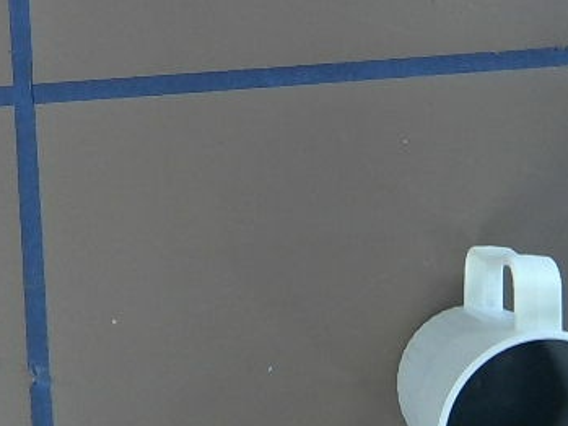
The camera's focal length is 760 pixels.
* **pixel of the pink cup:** Not in frame
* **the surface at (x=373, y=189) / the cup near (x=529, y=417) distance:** 5.1 in
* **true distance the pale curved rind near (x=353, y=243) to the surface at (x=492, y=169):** Not found
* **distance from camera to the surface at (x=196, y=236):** 14.6 in
